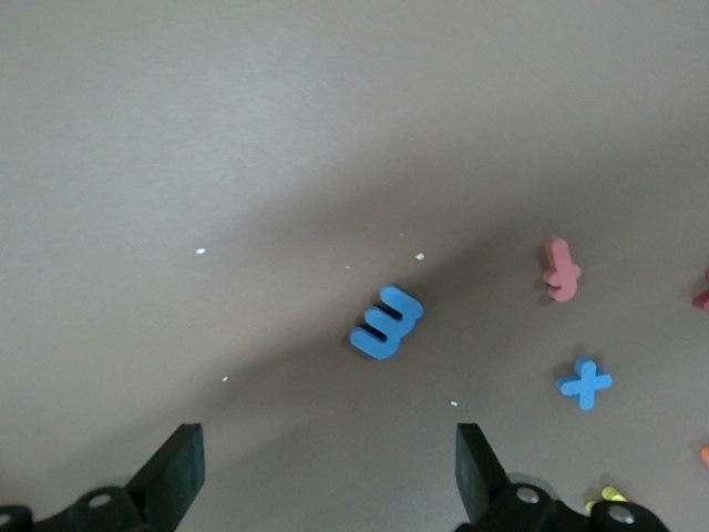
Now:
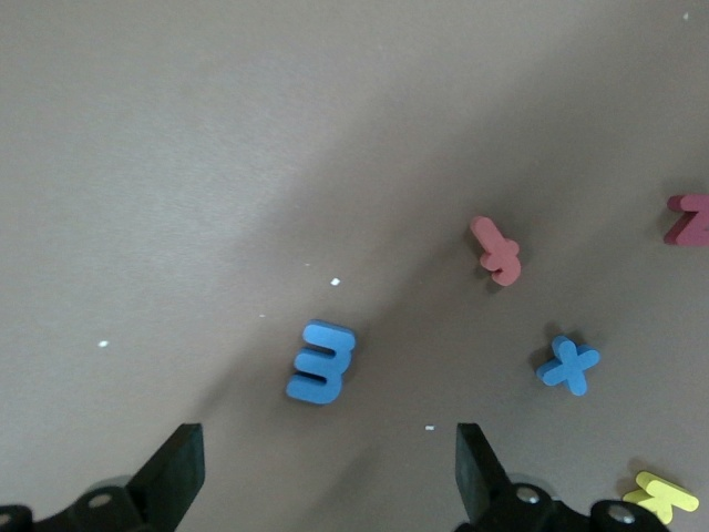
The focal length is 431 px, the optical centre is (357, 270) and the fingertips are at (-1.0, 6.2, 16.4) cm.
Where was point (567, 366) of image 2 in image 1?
[584, 383]
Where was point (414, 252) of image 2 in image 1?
[493, 251]
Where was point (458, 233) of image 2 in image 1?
[533, 247]
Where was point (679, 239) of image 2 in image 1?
[706, 305]
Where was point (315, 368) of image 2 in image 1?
[381, 325]
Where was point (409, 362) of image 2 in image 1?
[458, 343]
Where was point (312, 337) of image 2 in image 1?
[387, 298]
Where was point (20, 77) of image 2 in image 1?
out of view
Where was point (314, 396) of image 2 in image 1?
[372, 349]
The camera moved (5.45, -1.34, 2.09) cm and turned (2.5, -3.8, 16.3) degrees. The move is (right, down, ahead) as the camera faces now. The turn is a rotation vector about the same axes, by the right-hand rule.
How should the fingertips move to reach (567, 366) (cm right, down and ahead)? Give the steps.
Match in image 1: (584, 383)
Lens distortion: small
Corrected for the turn = (584, 383) rotated by (-2.5, 3.8, -16.3) degrees = (651, 332)
Shift in x = 651 - 567 = 84 px
Pixels from centre = 651 - 357 = 294 px
Depth = (focal length * move right - pixels from centre * move ahead) / shift = (431 * 5.45 - 294 * 2.09) / 84 = (2348.95 - 614.46) / 84 = 1734.49 / 84 = 20.6 cm
Right of the camera = (x - centre x) * depth / focal length = (567 - 357) * 20.6 / 431 = 10.0 cm
Down from the camera = (y - centre y) * depth / focal length = (366 - 270) * 20.6 / 431 = 4.6 cm
From the fingertips = (right, down, depth) - fingertips = (10.0, 4.6, 20.6) - (-1.0, 6.2, 16.4) = (11.0, -1.6, 4.2) cm
Between the fingers? no
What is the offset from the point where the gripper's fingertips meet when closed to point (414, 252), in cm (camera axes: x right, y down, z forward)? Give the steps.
Match in image 1: (493, 251)
Lens distortion: small
Corrected for the turn = (493, 251) rotated by (-2.5, 3.8, -16.3) degrees = (516, 227)
Shift in x = 516 - 414 = 102 px
Pixels from centre = 516 - 357 = 159 px
Depth = (focal length * move right - pixels from centre * move ahead) / shift = (431 * 5.45 - 159 * 2.09) / 102 = (2348.95 - 332.31) / 102 = 2016.64 / 102 = 19.8 cm
Right of the camera = (x - centre x) * depth / focal length = (414 - 357) * 19.8 / 431 = 2.6 cm
Down from the camera = (y - centre y) * depth / focal length = (252 - 270) * 19.8 / 431 = -0.8 cm
From the fingertips = (right, down, depth) - fingertips = (2.6, -0.8, 19.8) - (-1.0, 6.2, 16.4) = (3.6, -7.0, 3.4) cm
Between the fingers? no
